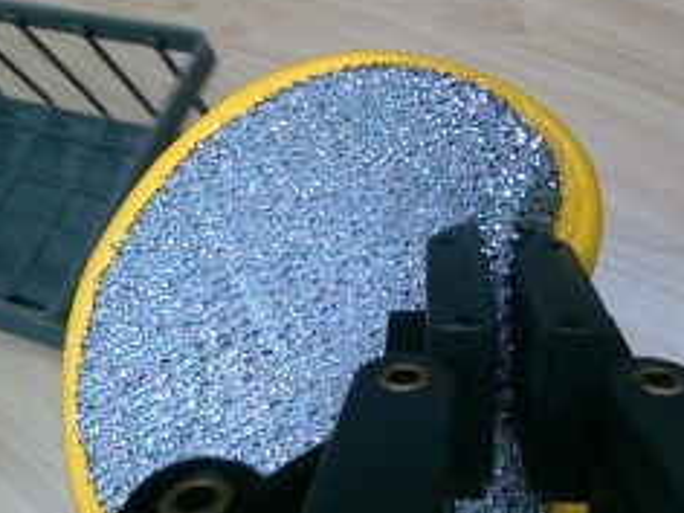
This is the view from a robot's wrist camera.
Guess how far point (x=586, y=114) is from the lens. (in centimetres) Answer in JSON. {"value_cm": 26.0}
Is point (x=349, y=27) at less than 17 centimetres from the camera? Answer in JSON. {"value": false}
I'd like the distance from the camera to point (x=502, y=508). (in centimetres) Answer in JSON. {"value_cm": 8.8}
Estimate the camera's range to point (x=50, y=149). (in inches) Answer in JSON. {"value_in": 12.4}
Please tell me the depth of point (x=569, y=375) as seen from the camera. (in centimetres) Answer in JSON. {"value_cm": 7.6}
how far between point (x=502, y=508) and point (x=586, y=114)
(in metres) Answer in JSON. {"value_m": 0.215}
